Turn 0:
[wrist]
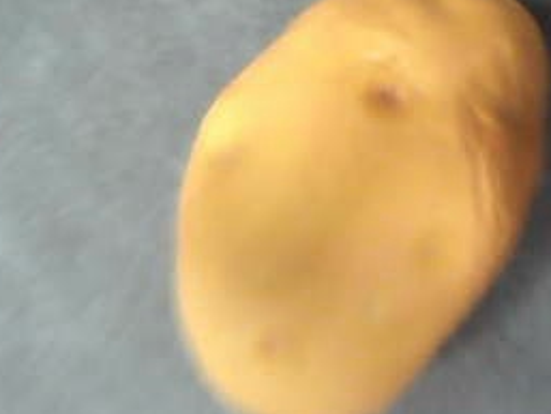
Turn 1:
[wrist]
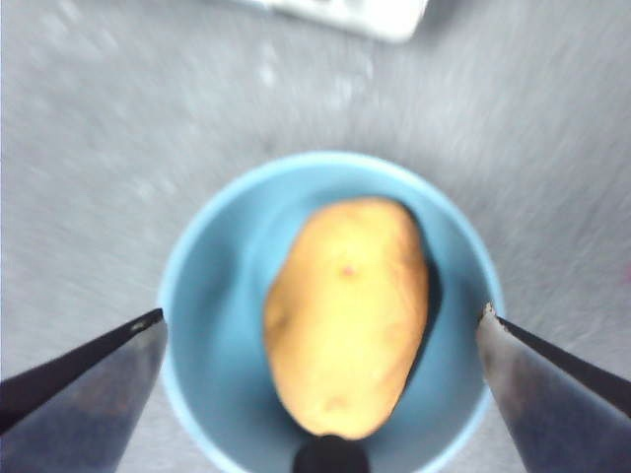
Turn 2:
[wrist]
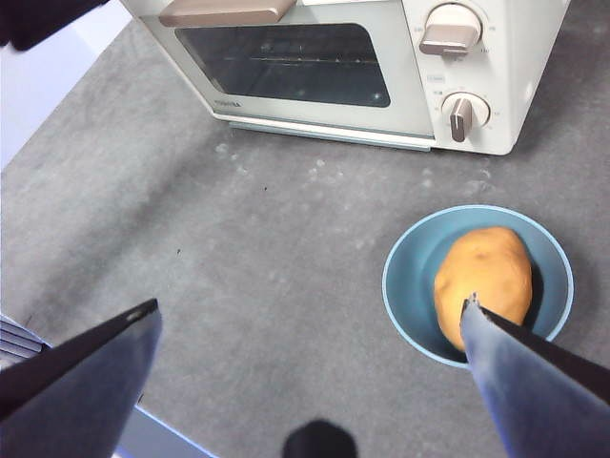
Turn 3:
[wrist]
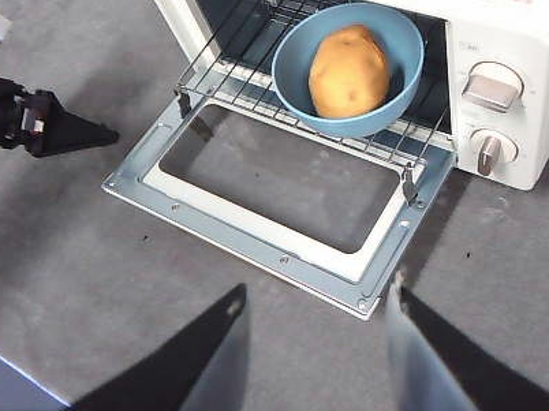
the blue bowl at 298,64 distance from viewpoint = 0.509 metres.
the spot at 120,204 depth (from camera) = 0.642 metres.
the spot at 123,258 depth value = 0.605 metres.
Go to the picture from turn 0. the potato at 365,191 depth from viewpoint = 0.169 metres.
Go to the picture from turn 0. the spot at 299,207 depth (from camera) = 0.172 metres.
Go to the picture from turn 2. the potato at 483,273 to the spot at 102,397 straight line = 0.251 metres.
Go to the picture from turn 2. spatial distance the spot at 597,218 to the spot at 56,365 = 0.373 metres.
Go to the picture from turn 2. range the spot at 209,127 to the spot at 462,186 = 0.361 metres.
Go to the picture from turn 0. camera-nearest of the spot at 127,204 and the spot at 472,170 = The spot at 472,170.
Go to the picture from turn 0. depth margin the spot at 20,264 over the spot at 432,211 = 0.077 metres.
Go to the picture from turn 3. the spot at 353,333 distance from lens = 0.506 metres.
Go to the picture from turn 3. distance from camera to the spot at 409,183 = 0.509 metres.
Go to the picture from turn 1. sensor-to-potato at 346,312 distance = 0.155 metres.
